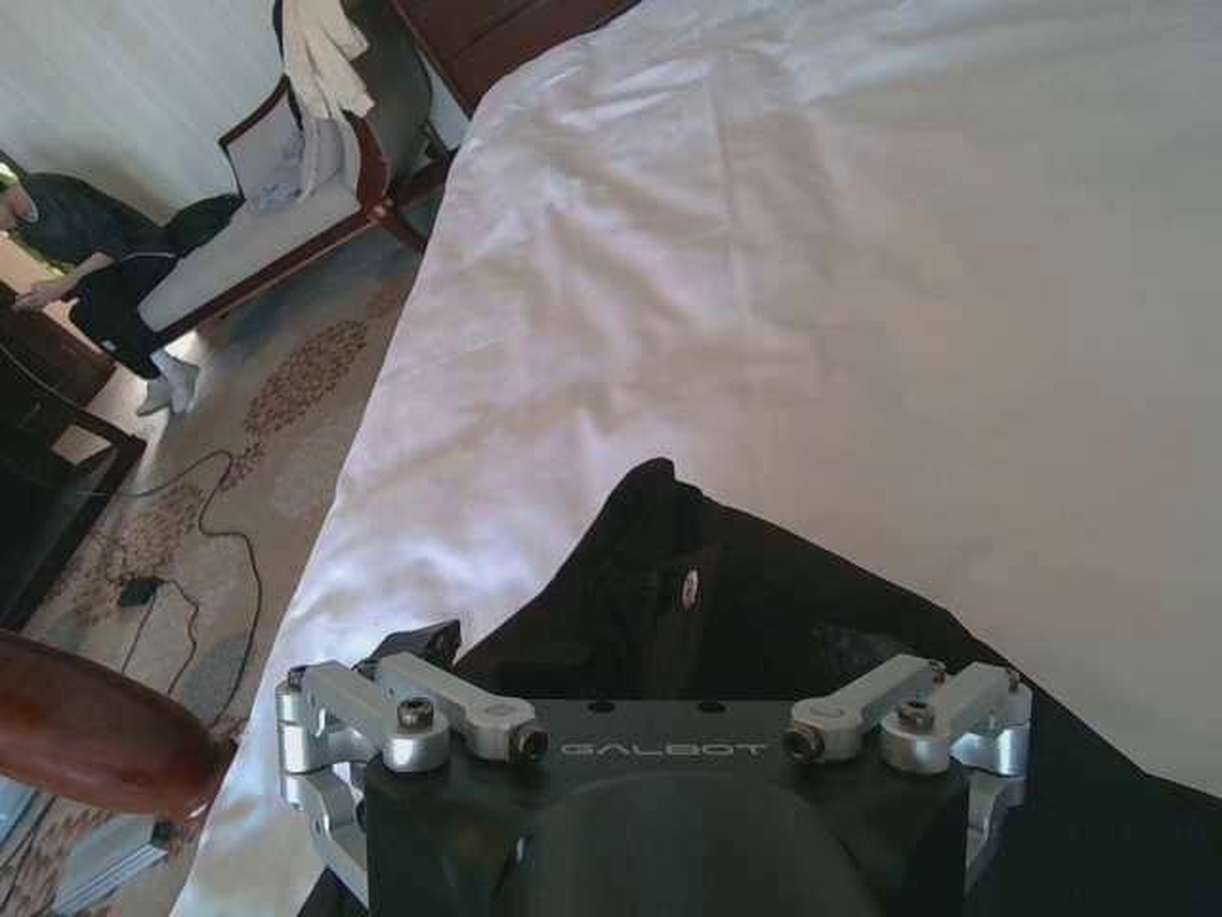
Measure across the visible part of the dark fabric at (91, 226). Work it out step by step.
Actual size ≈ 31.2 cm
Opposite edges: (77, 264), (104, 195)
Size in pixels = √((104 − 77)² + (264 − 195)²) = 74 px
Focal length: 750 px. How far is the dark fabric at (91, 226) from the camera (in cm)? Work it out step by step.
Distance = focal length × actual size / size in pixels = 750 × 31.2 / 74 = 316.2 cm
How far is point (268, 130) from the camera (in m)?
3.196
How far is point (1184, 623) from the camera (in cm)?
28.1
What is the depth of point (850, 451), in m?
0.404
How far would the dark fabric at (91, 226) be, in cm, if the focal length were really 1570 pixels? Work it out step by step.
Distance = focal length × actual size / size in pixels = 1570 × 31.2 / 74 = 661.9 cm
